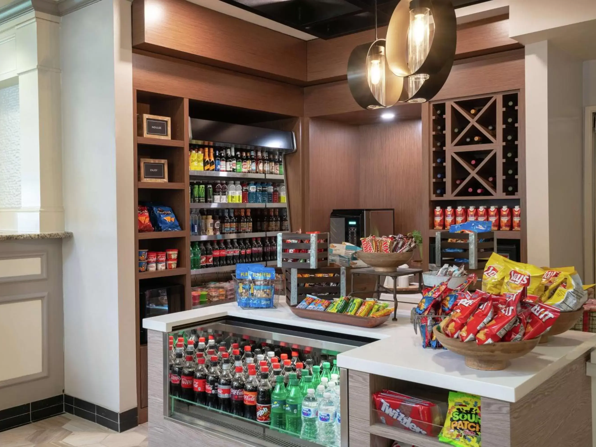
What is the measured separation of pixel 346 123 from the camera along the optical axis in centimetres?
585

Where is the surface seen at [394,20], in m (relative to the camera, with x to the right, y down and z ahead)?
(0.40, -0.83, 2.32)

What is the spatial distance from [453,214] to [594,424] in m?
2.45

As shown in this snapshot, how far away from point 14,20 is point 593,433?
459 cm

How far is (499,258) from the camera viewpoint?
226cm

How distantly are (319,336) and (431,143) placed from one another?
2643 millimetres

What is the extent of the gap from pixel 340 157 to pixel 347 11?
3.11m

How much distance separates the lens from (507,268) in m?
2.18

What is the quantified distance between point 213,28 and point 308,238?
91.6 inches

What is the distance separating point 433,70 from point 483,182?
239 centimetres

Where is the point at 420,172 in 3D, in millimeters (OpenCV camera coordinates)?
(1232, -514, 5704)

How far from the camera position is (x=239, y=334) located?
268cm

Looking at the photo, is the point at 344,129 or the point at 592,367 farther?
the point at 344,129

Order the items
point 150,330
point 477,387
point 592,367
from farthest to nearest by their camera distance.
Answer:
point 150,330 → point 592,367 → point 477,387

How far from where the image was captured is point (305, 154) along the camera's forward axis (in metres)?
5.37

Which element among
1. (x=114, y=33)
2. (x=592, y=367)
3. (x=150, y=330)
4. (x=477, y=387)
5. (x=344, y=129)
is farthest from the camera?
(x=344, y=129)

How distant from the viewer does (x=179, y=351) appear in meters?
2.62

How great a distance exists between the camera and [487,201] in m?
4.64

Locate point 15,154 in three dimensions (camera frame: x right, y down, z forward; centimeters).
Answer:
(-235, -58, 465)

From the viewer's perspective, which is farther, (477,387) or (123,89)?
(123,89)

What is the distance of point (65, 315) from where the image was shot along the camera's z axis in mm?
4268

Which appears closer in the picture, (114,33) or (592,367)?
(592,367)

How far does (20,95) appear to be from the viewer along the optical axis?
428 cm
